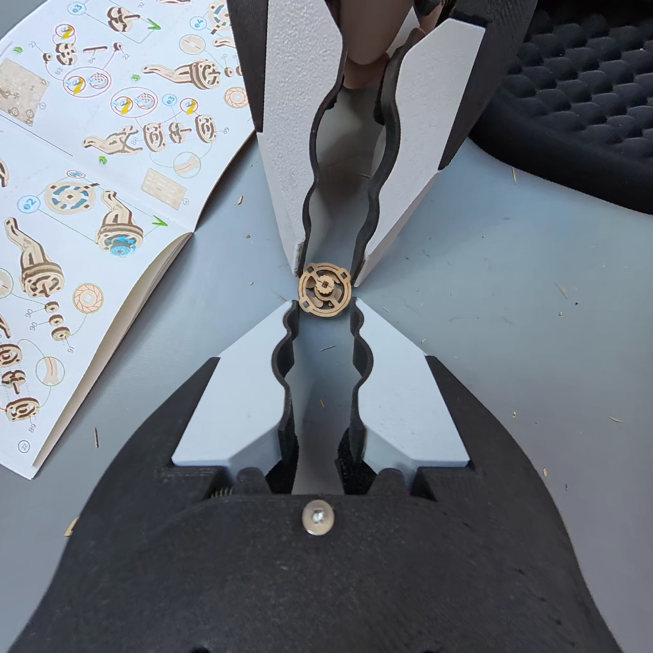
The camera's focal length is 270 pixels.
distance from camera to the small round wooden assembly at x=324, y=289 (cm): 14
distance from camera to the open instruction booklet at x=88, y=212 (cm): 14
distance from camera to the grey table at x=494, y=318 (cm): 16
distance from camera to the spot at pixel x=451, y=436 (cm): 7
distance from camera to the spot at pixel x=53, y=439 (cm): 14
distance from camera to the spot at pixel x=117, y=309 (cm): 14
